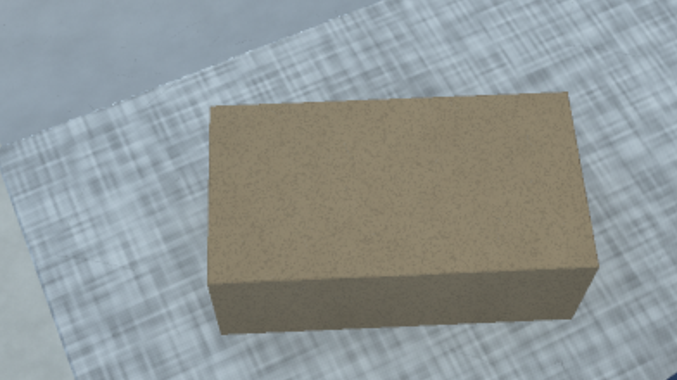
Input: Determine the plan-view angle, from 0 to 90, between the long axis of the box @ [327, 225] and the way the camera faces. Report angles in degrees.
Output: 87°
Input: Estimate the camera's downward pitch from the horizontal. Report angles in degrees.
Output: 63°
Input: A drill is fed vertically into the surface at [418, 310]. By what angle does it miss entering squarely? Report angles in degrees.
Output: 90°
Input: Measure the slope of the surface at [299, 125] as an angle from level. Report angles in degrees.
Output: 0°
